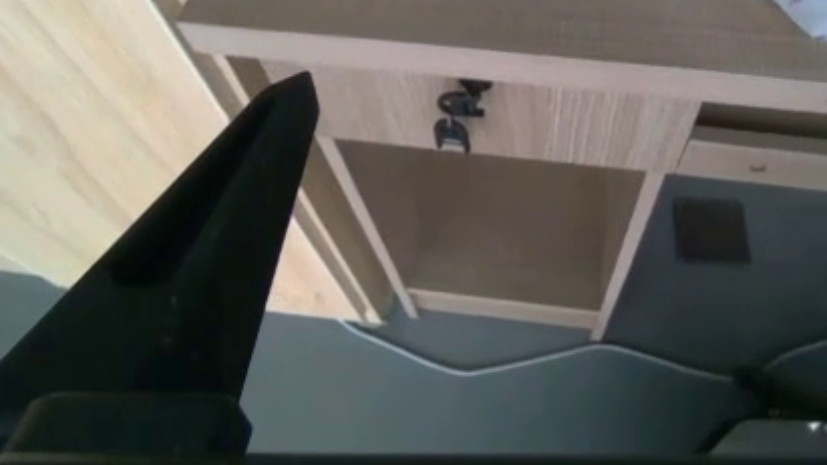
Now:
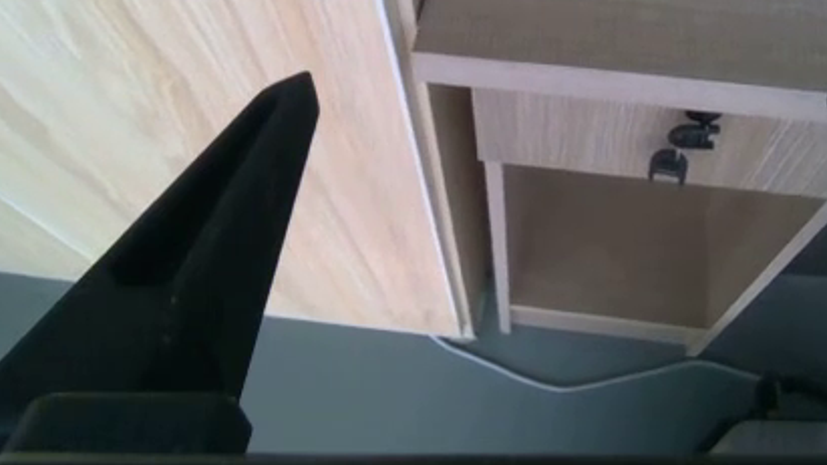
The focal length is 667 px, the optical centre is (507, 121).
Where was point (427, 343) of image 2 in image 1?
[338, 329]
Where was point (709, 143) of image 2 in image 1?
[479, 111]
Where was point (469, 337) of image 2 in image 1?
[375, 322]
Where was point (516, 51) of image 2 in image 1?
[273, 20]
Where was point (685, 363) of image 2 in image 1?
[588, 347]
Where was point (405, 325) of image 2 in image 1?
[303, 308]
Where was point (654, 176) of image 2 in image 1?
[442, 146]
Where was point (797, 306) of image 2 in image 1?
[703, 291]
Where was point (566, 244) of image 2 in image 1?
[467, 229]
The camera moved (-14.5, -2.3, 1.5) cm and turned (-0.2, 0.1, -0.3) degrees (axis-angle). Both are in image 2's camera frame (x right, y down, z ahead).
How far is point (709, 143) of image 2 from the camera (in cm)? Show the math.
Match in image 1: (479, 111)
Lens distortion: small
Corrected for the turn = (479, 111) rotated by (0.2, -0.1, 0.3) degrees = (478, 109)
Disparity in x = 478 − 709 = -231 px
Pixels from centre = 478 − 507 = -29 px
Depth = (focal length × move right − pixels from centre × move ahead) / disparity = (667 × (-14.5) − (-29) × 1.5) / (-231) = (-9671.5 − (-43.5)) / (-231) = -9628 / (-231) = 41.7 cm
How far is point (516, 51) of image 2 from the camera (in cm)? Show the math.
Match in image 1: (273, 20)
Lens distortion: small
Corrected for the turn = (273, 20) rotated by (0.2, -0.1, 0.3) degrees = (272, 16)
Disparity in x = 272 − 516 = -244 px
Pixels from centre = 272 − 507 = -235 px
Depth = (focal length × move right − pixels from centre × move ahead) / disparity = (667 × (-14.5) − (-235) × 1.5) / (-244) = (-9671.5 − (-352.5)) / (-244) = -9319 / (-244) = 38.2 cm
